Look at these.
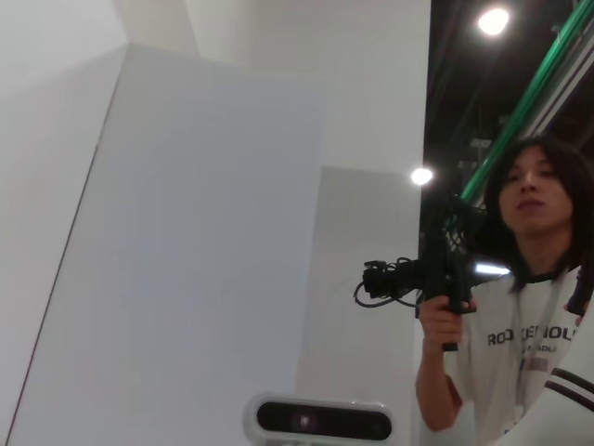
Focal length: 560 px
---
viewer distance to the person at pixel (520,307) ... 106.7cm
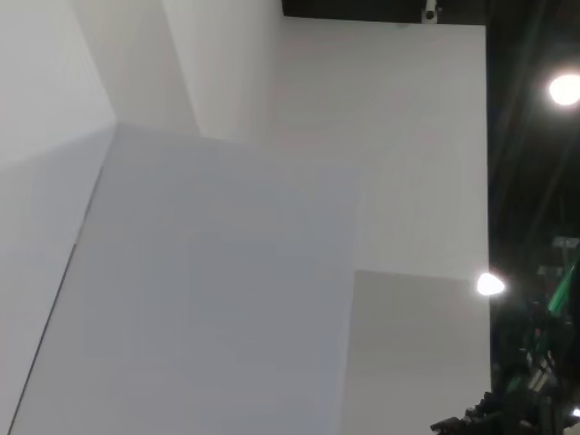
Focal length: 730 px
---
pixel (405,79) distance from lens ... 250.4cm
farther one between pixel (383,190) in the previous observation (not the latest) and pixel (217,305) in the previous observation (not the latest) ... pixel (383,190) in the previous observation (not the latest)
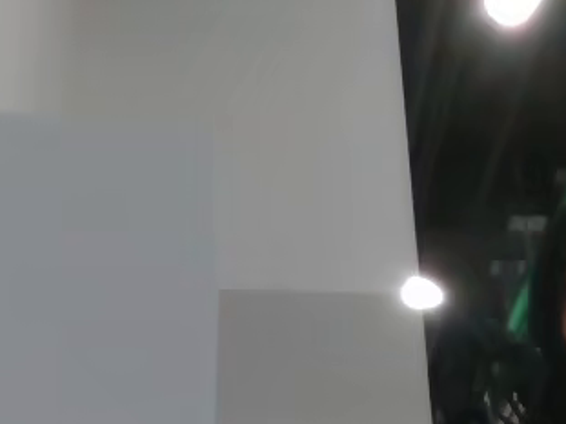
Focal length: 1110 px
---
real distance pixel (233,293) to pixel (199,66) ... 57.8cm
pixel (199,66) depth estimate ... 239.3cm
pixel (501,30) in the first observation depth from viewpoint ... 334.2cm
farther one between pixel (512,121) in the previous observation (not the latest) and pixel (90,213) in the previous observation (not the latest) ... pixel (512,121) in the previous observation (not the latest)
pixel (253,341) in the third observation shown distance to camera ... 202.3cm
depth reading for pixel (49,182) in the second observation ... 92.2cm
